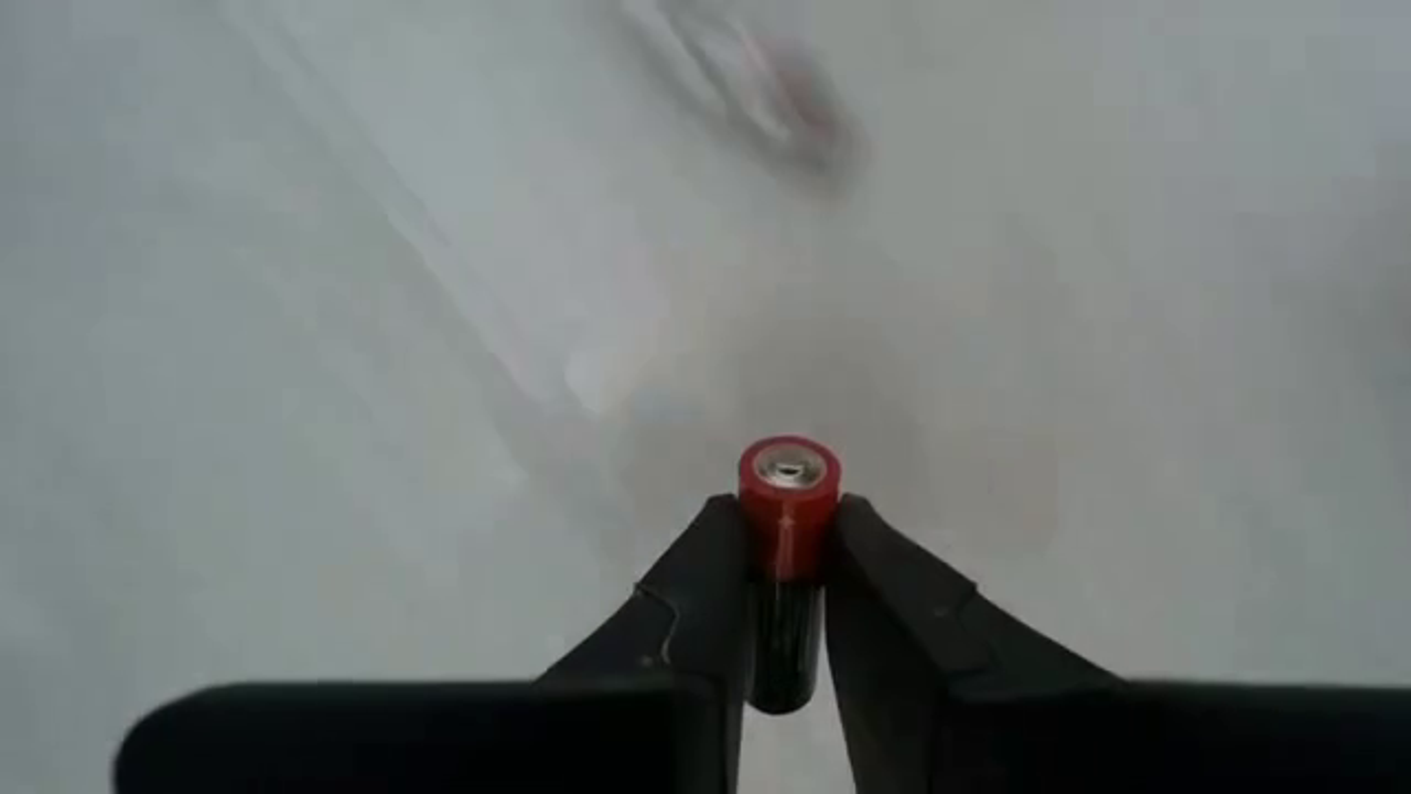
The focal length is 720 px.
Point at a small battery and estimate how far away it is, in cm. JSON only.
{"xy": [790, 473], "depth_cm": 9.7}
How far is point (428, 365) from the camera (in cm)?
17.8
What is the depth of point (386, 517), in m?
0.18
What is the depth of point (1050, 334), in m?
0.16
